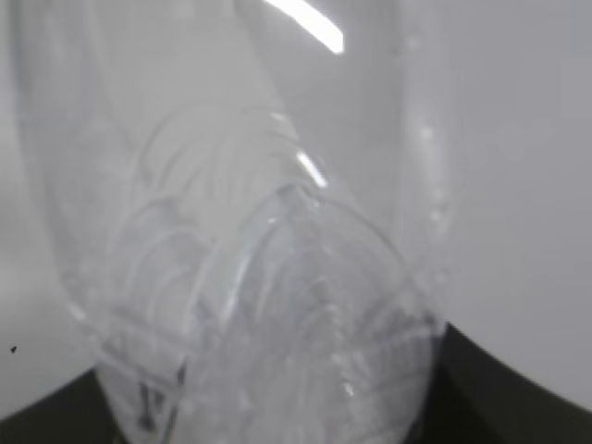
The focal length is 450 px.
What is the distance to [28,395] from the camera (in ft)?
0.63

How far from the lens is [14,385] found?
0.614ft

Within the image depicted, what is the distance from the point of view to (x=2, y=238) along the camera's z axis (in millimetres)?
194

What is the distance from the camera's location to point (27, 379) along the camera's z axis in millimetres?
193

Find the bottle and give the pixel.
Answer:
(249, 277)
